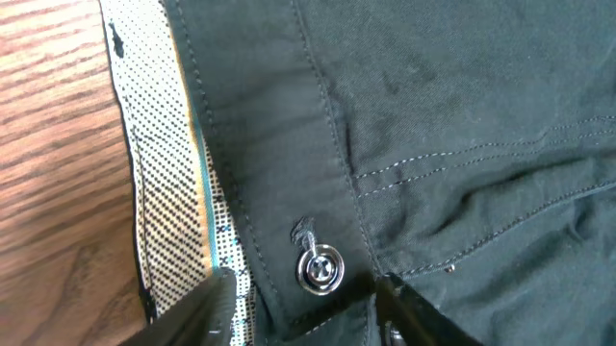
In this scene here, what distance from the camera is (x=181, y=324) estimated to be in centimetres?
6.0

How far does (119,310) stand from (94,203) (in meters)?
0.03

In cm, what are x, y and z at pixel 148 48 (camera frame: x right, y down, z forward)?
(-4.9, -3.8, 9.4)

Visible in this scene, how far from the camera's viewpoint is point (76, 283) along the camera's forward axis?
0.09 m

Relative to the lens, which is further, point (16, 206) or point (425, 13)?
point (425, 13)

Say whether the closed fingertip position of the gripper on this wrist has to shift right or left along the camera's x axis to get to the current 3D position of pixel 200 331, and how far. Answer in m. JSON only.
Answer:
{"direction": "left", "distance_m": 0.023}

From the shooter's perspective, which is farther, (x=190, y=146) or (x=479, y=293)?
(x=479, y=293)

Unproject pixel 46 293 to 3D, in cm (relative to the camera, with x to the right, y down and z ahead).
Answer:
(-7.6, 3.5, 9.0)

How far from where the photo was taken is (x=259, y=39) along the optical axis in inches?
4.06

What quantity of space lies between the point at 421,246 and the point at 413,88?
6.5 centimetres

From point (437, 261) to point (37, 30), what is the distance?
153mm

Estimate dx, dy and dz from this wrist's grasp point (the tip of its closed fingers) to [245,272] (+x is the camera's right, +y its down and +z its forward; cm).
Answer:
(-1.9, -0.3, 0.3)

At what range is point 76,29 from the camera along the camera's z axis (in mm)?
90

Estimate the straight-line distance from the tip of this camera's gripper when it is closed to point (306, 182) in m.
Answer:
0.03

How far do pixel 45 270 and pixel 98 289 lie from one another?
0.049 ft

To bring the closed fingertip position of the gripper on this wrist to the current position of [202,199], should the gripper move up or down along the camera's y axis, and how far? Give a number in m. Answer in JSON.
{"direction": "up", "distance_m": 0.026}

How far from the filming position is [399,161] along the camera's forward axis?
12.7 cm

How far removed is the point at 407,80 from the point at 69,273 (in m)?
0.14

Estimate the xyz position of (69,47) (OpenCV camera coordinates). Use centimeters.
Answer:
(-6.9, -3.7, 8.9)

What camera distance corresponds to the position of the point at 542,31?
0.16 meters

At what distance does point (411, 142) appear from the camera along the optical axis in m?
0.13

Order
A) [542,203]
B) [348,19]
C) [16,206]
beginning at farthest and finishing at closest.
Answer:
1. [542,203]
2. [348,19]
3. [16,206]

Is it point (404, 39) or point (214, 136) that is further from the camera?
point (404, 39)

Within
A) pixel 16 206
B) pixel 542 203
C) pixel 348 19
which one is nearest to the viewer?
pixel 16 206

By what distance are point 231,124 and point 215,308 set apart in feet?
0.17

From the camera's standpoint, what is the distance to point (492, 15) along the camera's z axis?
143 millimetres

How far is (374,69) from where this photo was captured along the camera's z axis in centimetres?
12.5
